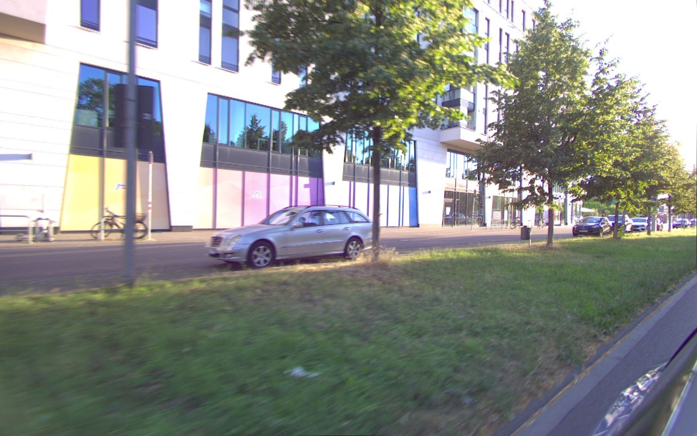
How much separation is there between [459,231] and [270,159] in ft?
43.9

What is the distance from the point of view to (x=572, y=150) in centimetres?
1325

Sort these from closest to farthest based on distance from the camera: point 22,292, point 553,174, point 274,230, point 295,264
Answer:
point 22,292
point 274,230
point 295,264
point 553,174

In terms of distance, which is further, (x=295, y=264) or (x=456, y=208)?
(x=456, y=208)

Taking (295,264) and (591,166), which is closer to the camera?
(295,264)

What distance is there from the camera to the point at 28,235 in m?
13.6

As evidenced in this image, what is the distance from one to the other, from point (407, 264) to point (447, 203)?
85.0ft

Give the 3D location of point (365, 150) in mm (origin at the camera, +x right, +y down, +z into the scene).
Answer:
(395, -1089, 6491)

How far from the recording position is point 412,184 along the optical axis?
29.4 meters

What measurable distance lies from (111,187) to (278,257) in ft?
38.0

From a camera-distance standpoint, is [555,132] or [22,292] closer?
[22,292]

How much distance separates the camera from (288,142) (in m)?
6.83

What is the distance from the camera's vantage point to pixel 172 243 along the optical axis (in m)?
12.9

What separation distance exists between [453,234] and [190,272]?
17.6 metres

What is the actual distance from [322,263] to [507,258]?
5152mm

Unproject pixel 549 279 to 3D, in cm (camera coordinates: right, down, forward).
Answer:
(417, 128, 729)

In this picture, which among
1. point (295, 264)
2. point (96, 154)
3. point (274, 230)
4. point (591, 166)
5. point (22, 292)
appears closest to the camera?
point (22, 292)

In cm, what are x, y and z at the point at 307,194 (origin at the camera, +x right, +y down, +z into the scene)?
(-230, -120, 2265)

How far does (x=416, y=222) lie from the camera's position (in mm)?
29769

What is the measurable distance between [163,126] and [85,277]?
38.8ft

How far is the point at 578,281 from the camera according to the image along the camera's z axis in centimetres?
671

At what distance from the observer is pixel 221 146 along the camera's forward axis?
1904 cm

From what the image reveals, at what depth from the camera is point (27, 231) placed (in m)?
14.0
